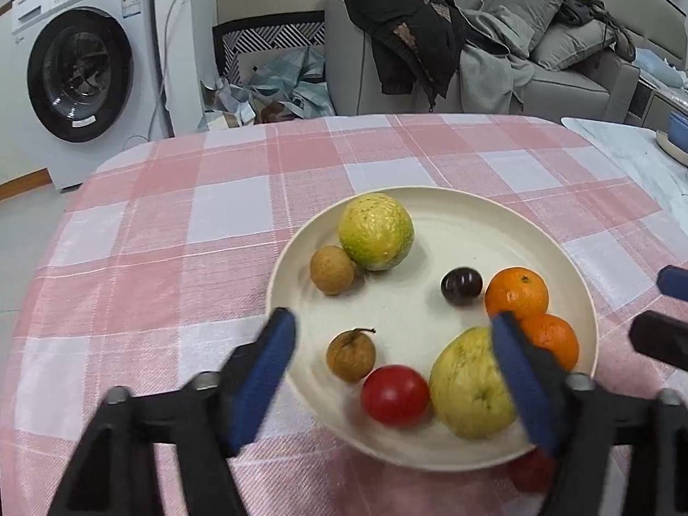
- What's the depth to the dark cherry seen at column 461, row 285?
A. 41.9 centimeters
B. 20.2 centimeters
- B. 20.2 centimeters
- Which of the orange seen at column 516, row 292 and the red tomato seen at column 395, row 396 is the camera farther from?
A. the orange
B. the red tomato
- A. the orange
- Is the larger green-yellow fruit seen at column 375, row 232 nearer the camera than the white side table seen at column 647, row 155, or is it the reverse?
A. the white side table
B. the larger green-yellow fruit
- B. the larger green-yellow fruit
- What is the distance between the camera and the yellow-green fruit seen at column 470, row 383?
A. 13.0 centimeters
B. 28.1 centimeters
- A. 13.0 centimeters
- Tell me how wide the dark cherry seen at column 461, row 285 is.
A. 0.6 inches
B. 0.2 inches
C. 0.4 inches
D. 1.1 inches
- D. 1.1 inches
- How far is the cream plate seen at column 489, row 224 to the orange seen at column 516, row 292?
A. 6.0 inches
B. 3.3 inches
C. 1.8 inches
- B. 3.3 inches
